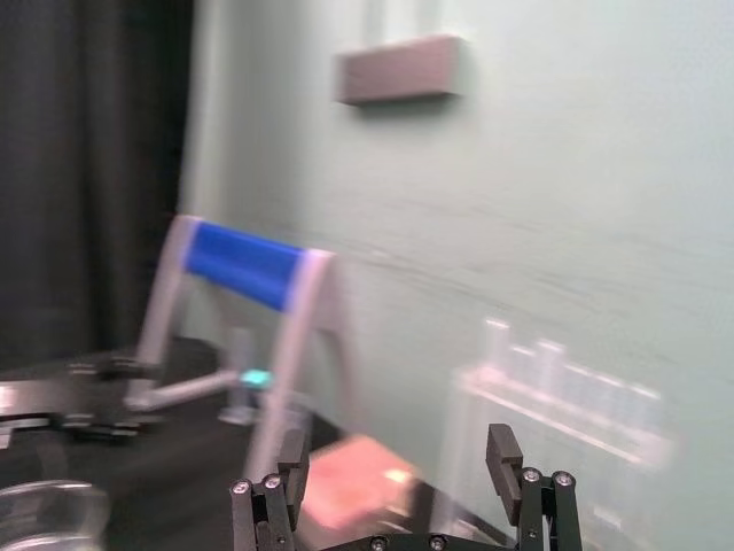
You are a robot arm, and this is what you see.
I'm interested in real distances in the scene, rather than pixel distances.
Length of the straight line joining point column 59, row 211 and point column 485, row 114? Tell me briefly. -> My estimate is 38.4 in.
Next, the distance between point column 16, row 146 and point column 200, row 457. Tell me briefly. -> Roughly 35.8 in in a straight line.
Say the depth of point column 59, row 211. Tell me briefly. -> I'd estimate 41.2 in.
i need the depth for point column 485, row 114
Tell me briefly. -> Around 28.0 in.
